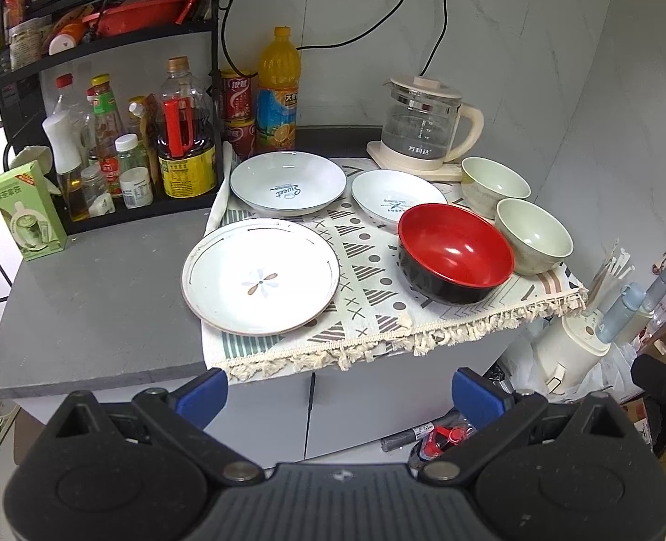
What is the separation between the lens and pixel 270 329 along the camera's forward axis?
37.4 centimetres

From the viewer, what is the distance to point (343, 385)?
54.3 centimetres

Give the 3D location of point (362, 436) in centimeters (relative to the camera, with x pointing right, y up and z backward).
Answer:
(7.7, -44.9, -85.1)

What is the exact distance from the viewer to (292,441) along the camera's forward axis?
27.62 inches

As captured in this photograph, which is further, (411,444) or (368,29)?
(411,444)

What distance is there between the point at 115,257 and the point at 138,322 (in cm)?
14.4

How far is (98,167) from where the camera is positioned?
45.4 centimetres

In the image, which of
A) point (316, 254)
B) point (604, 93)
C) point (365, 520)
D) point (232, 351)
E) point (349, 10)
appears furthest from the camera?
point (604, 93)

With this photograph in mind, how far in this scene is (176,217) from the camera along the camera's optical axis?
1.748ft

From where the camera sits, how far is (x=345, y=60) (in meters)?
0.634

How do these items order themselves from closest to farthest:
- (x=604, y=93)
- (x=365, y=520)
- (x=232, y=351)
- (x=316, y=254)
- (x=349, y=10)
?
(x=365, y=520), (x=232, y=351), (x=316, y=254), (x=349, y=10), (x=604, y=93)

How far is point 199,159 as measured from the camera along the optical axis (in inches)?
19.50

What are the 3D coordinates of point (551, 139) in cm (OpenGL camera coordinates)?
(76.2, 47.2, -96.7)

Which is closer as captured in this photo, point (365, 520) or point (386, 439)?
point (365, 520)

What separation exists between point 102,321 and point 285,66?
0.509 meters

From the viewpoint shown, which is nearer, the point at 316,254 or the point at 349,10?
the point at 316,254

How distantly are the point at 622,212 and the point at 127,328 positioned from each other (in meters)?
1.295

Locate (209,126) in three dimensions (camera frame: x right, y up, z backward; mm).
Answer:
(-196, 230, -489)

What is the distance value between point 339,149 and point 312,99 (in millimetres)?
129

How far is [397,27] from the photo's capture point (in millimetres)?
600

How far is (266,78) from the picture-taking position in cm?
54.9

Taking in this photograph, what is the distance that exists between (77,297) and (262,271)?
28.3cm

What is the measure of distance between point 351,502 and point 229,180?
1.815 feet
